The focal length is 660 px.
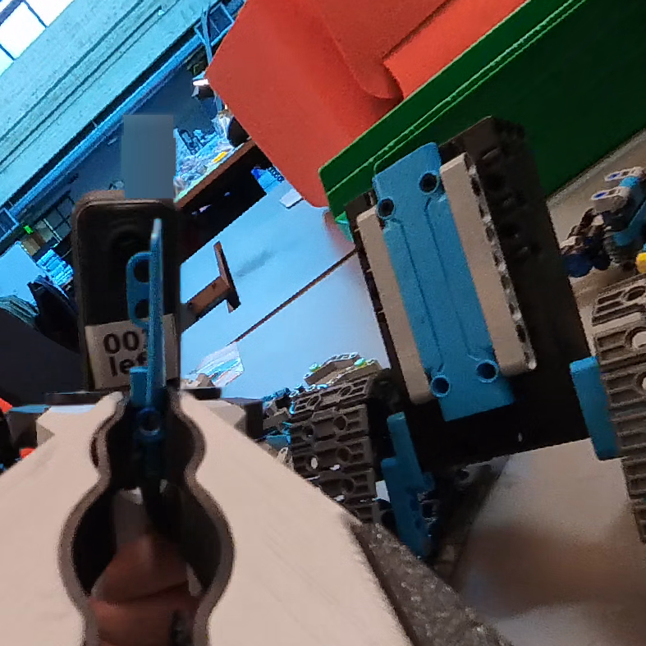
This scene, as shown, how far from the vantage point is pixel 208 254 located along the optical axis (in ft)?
5.732

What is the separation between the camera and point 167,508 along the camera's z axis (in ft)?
0.708

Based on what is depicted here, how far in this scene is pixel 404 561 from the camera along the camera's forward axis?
8.9cm

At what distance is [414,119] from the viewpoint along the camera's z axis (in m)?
0.757

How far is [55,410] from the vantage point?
19.1cm

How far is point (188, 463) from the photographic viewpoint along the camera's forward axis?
109 millimetres

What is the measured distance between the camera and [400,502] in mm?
260
